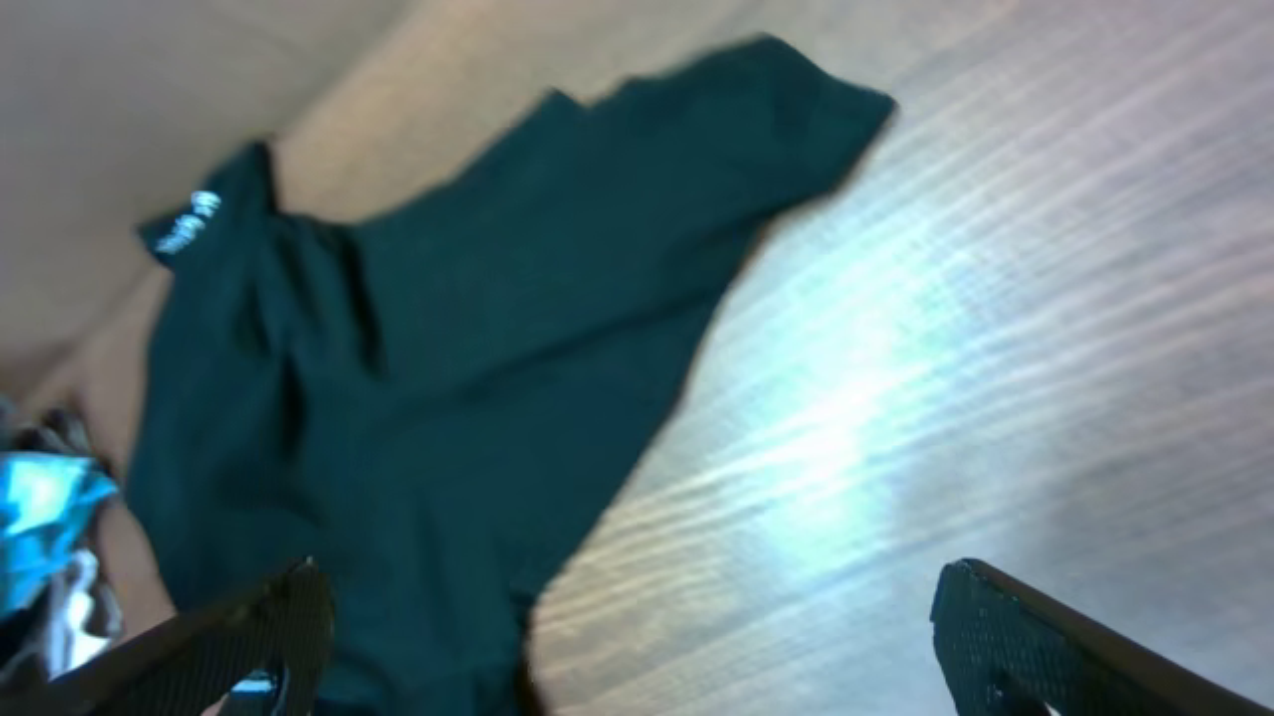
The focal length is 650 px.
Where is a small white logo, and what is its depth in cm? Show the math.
Pixel: (206, 199)
Edges: (167, 253), (210, 193)
Apparent size = sqrt((210 - 167)^2 + (253 - 193)^2) = 74 px
Actual size: about 6.2 cm
Distance = focal length * actual size / apparent size = 650 * 6.2 / 74 = 54.5 cm
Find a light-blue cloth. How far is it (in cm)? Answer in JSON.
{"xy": [54, 486], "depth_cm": 55.9}
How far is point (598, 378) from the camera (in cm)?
36.4
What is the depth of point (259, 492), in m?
0.449
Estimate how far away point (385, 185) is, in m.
0.454
